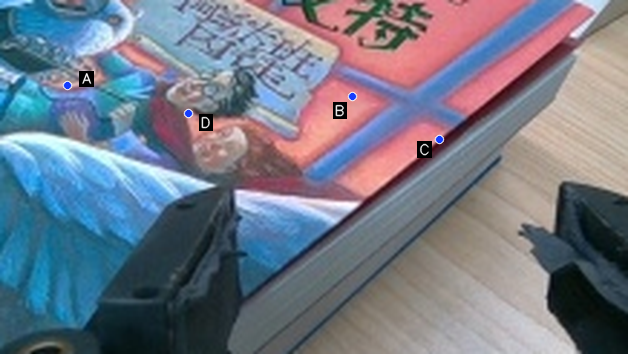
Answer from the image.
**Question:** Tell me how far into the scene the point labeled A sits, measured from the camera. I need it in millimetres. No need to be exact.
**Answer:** 158 mm

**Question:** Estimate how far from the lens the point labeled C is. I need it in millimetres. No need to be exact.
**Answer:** 139 mm

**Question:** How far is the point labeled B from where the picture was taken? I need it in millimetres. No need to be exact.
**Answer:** 150 mm

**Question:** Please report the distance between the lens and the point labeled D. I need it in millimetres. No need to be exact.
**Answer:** 151 mm

